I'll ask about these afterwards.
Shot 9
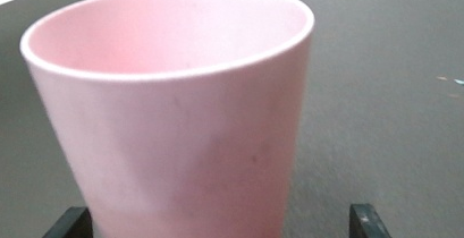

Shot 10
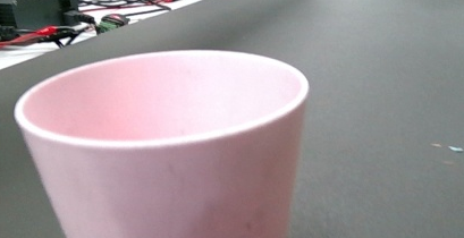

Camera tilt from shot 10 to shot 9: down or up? Down
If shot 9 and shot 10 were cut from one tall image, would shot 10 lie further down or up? Up
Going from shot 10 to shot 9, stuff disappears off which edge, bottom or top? Top
